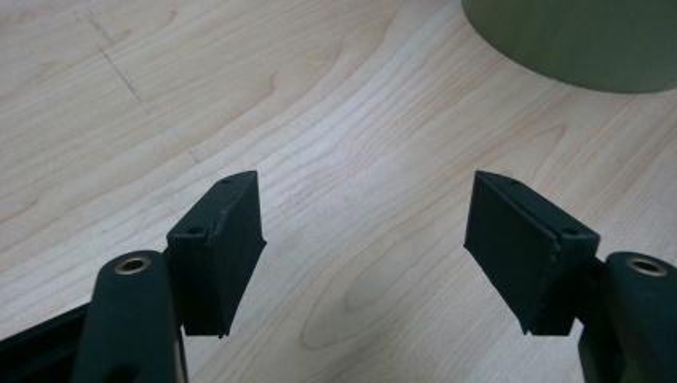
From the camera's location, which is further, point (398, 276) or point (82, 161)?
point (82, 161)

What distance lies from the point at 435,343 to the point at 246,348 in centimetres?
7.2

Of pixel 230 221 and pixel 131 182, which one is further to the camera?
pixel 131 182

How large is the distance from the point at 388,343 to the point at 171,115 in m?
0.16

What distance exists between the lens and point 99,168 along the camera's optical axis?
170 mm

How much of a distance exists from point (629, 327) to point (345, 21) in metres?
0.23

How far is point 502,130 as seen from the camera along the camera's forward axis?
7.29 inches

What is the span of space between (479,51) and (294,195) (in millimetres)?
152

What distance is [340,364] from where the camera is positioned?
0.13 m

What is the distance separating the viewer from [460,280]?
0.14 metres

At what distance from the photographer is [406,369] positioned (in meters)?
0.13

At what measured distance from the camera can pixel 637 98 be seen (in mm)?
199

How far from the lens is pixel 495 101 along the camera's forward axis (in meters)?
0.20

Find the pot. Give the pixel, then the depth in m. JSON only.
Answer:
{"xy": [575, 40], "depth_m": 0.182}

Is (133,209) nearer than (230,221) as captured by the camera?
No

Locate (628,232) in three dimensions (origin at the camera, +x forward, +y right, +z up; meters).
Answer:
(0.156, 0.132, -0.018)

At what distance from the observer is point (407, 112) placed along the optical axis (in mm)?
190

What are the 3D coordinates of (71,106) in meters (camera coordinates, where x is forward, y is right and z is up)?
(0.190, -0.148, 0.048)
